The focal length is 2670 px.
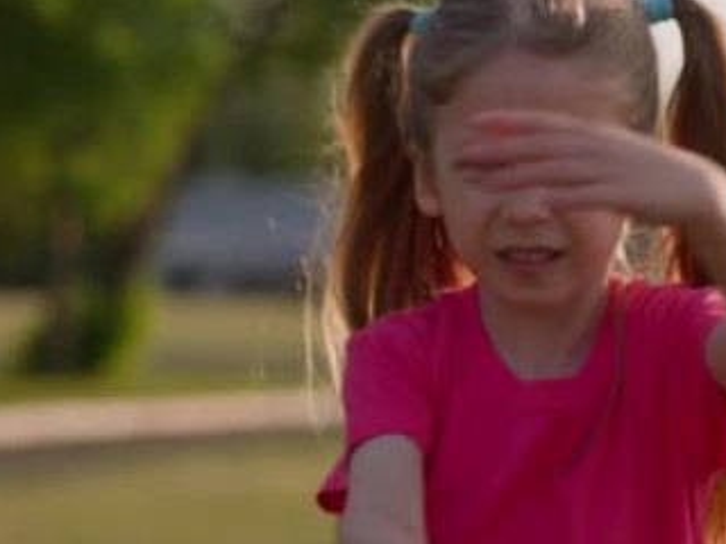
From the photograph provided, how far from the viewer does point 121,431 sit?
27912 mm

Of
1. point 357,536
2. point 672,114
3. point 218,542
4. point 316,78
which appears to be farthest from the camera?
point 316,78

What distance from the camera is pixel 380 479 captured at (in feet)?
9.22

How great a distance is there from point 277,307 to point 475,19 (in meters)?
76.8

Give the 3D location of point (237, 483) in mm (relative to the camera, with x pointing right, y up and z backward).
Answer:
(-934, -1574, -19840)

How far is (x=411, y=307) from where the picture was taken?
343 centimetres

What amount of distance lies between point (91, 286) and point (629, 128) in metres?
36.1

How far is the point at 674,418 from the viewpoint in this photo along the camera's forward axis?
9.70 ft

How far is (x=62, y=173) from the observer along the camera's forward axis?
107 ft

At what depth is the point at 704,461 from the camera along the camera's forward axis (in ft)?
9.79

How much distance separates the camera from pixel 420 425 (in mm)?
2884

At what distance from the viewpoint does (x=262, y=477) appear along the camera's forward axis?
2071 centimetres

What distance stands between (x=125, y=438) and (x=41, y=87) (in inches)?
208

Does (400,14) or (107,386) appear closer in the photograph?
(400,14)

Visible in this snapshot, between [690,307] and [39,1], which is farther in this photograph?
[39,1]

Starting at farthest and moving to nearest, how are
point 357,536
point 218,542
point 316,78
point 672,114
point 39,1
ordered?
point 316,78 > point 39,1 > point 218,542 > point 672,114 > point 357,536

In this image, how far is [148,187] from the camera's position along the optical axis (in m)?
34.9

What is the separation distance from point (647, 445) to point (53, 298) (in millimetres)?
34868

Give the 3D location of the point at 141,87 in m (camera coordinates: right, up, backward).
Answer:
(-2.53, 2.12, -30.70)

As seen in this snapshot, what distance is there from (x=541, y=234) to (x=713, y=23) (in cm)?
59

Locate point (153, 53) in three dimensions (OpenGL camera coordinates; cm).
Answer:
(-238, 249, -3044)

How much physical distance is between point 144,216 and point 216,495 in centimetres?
2101

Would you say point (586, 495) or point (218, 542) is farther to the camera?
point (218, 542)
